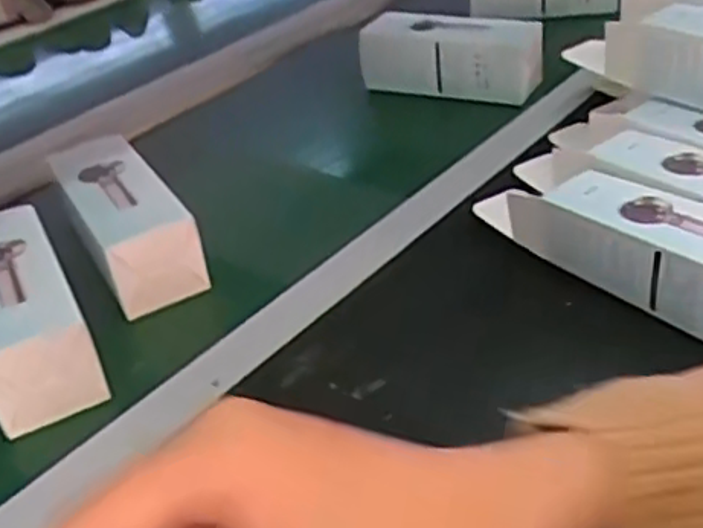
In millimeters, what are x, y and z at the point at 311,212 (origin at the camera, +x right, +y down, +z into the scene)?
(-36, -47, 791)

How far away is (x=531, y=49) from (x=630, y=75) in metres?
0.18

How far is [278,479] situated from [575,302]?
36.5 centimetres

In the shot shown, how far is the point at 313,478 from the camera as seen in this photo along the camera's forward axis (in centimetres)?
20.0

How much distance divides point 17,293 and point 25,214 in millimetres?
93

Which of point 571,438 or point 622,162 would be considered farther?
point 622,162

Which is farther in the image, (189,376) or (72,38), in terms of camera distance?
(72,38)

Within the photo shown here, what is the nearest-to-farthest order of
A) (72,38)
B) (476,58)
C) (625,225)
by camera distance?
1. (625,225)
2. (476,58)
3. (72,38)

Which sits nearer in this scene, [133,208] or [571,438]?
[571,438]

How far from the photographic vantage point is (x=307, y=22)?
97.2cm

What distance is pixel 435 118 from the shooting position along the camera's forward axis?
0.81 meters

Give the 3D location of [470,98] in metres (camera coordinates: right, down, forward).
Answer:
(0.110, -0.153, 0.789)

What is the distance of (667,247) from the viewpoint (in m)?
0.47

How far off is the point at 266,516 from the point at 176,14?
1.44m

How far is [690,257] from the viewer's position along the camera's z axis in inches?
18.16

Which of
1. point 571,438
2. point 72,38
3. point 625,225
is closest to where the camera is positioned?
point 571,438

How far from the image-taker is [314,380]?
497 mm

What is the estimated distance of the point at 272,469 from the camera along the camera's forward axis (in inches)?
7.77

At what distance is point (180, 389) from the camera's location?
498 millimetres

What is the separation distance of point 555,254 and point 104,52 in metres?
0.94

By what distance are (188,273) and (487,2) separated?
0.55 metres

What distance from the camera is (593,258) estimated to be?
51.7cm

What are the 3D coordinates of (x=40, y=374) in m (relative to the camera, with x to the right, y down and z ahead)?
(-0.171, 0.061, 0.483)
